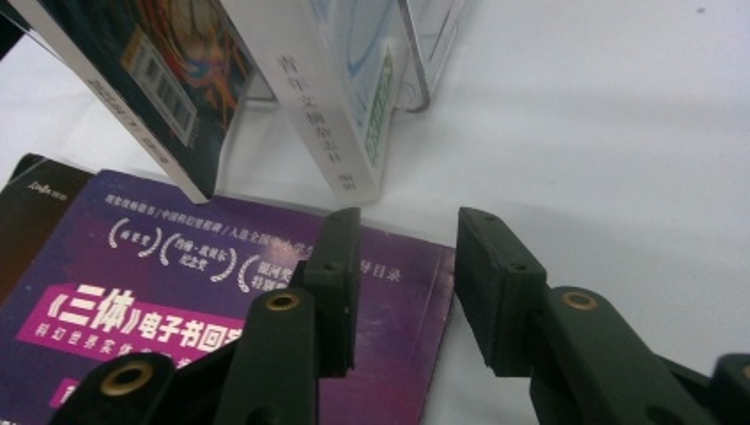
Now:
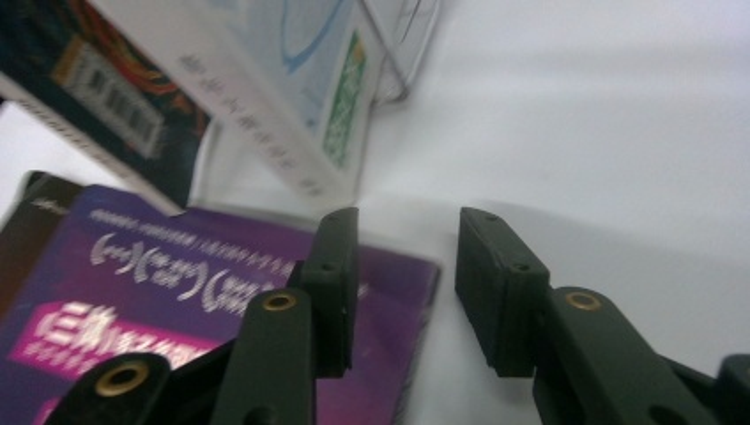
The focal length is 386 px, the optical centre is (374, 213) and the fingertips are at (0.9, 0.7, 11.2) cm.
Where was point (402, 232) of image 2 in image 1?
[425, 224]
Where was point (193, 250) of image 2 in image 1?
[224, 235]
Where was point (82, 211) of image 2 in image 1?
[95, 196]
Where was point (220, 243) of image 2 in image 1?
[250, 230]
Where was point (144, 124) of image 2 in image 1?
[184, 114]
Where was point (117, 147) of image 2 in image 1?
[164, 133]
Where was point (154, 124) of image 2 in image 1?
[191, 115]
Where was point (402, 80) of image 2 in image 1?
[426, 93]
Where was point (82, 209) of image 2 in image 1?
[94, 194]
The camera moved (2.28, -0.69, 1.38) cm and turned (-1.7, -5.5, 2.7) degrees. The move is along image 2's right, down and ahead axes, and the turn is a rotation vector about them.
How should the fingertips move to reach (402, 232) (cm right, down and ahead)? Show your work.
In image 1: (425, 224)
Lens distortion: small
Without the rotation = (425, 224) rotated by (1.7, 5.5, -2.7) degrees = (463, 209)
Shift in x = 463 - 402 = 61 px
Pixels from centre = 463 - 374 = 89 px
Depth = (focal length * move right - pixels from centre * move ahead) / shift = (386 * 2.28 - 89 * 1.38) / 61 = (880.08 - 122.82) / 61 = 757.26 / 61 = 12.4 cm
Right of the camera = (x - centre x) * depth / focal length = (402 - 374) * 12.4 / 386 = 0.9 cm
Down from the camera = (y - centre y) * depth / focal length = (232 - 213) * 12.4 / 386 = 0.6 cm
From the fingertips = (right, down, depth) - fingertips = (0.9, 0.6, 12.4) - (0.9, 0.7, 11.2) = (0.0, -0.1, 1.2) cm
Between the fingers? maybe
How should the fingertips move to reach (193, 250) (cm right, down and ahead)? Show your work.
In image 1: (224, 235)
Lens distortion: small
Without the rotation = (224, 235) rotated by (1.7, 5.5, -2.7) degrees = (266, 229)
Shift in x = 266 - 193 = 73 px
Pixels from centre = 266 - 374 = -108 px
Depth = (focal length * move right - pixels from centre * move ahead) / shift = (386 * 2.28 - (-108) * 1.38) / 73 = (880.08 - (-149.04)) / 73 = 1029.12 / 73 = 14.1 cm
Right of the camera = (x - centre x) * depth / focal length = (193 - 374) * 14.1 / 386 = -6.6 cm
Down from the camera = (y - centre y) * depth / focal length = (250 - 213) * 14.1 / 386 = 1.4 cm
From the fingertips = (right, down, depth) - fingertips = (-6.6, 1.4, 14.1) - (0.9, 0.7, 11.2) = (-7.5, 0.7, 2.9) cm
Between the fingers? no
